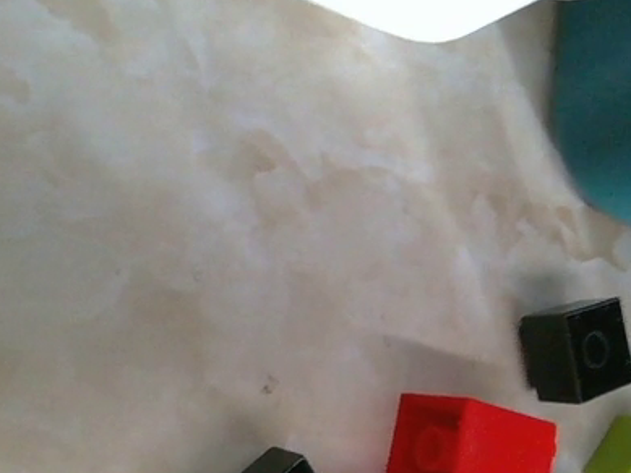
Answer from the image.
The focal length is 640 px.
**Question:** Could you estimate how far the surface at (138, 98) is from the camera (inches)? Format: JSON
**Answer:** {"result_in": 7.1}

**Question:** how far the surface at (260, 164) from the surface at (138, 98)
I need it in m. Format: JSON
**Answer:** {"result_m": 0.039}

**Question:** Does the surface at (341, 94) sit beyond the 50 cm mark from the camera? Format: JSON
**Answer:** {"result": false}

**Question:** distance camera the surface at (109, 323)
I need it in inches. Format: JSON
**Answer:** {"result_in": 6.5}

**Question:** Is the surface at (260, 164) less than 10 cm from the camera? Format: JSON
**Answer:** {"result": false}

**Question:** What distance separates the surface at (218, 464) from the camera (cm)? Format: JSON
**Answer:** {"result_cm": 17.2}

